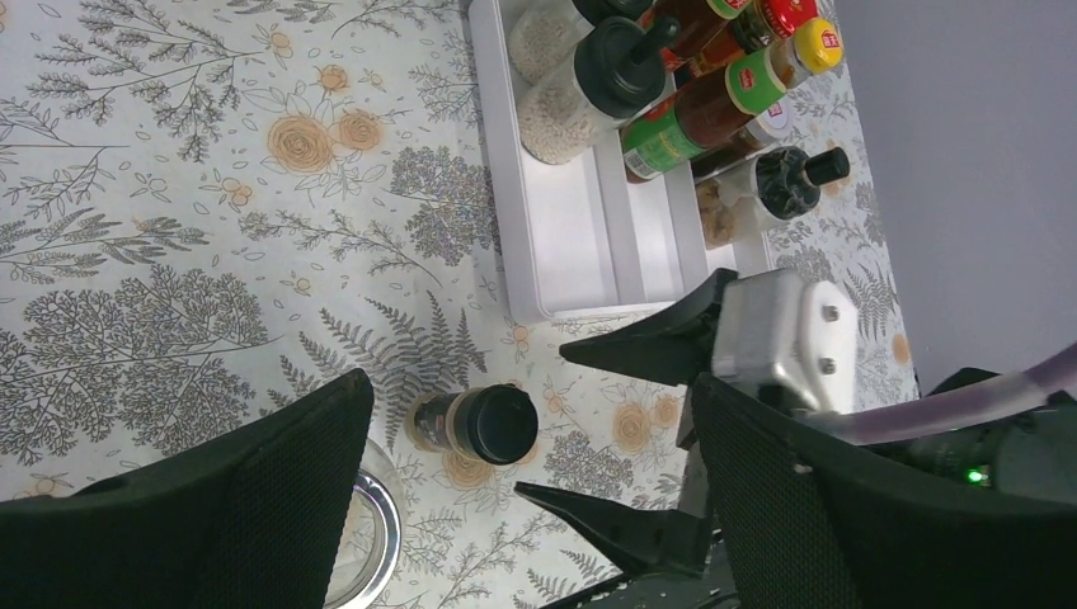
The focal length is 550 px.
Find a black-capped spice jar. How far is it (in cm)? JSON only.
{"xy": [476, 421], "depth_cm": 27.3}
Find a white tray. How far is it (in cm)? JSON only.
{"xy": [607, 256], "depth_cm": 46.7}
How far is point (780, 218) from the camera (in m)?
0.453
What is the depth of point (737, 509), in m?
0.115
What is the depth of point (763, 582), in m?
0.102
